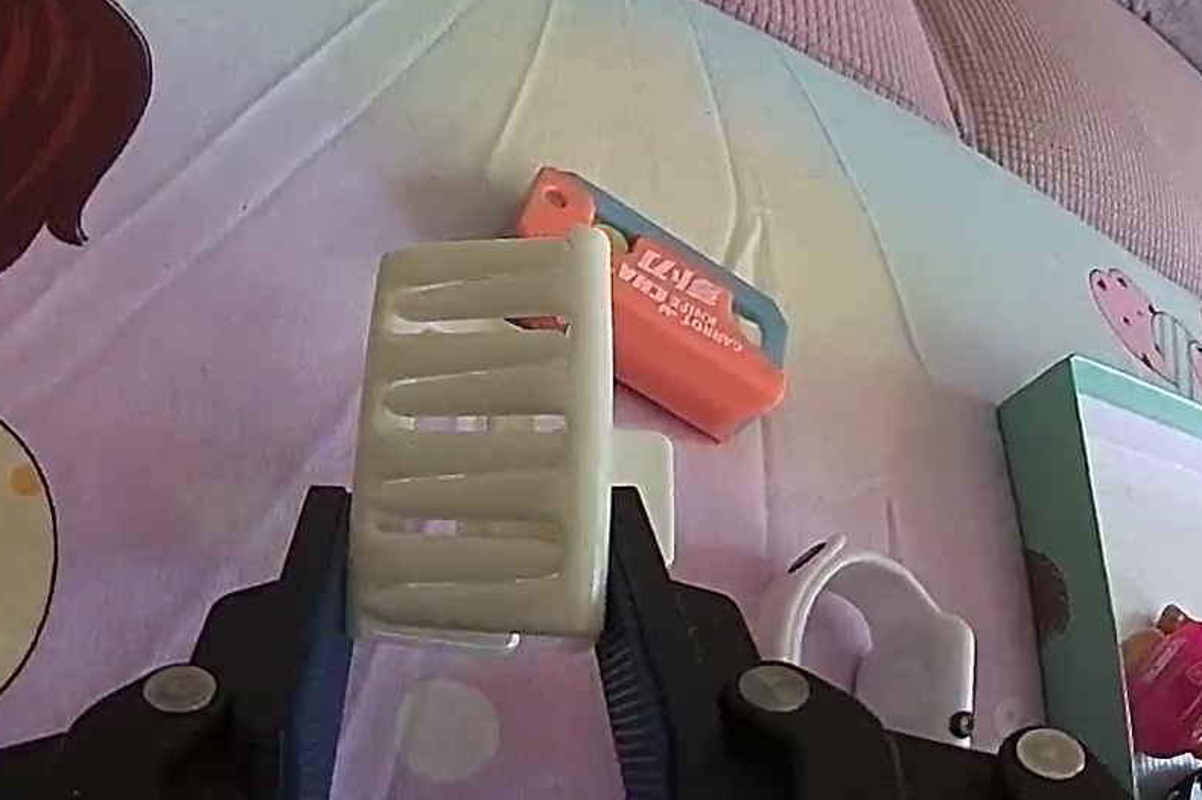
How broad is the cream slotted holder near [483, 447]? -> Probably around 30 mm.
